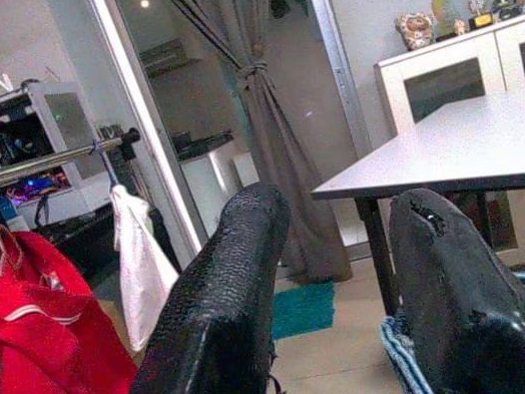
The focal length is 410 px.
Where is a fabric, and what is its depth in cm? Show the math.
Pixel: (147, 275)
Edges: (120, 269), (169, 262)
Size in the image = √((169 − 120)² + (269 − 262)²) = 49 px
Actual size ≈ 7.8 cm
Depth = focal length × actual size / size in the image = 410 × 7.8 / 49 = 65.3 cm
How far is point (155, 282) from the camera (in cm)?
67.7
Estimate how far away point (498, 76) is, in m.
1.211
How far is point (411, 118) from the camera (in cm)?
126.9
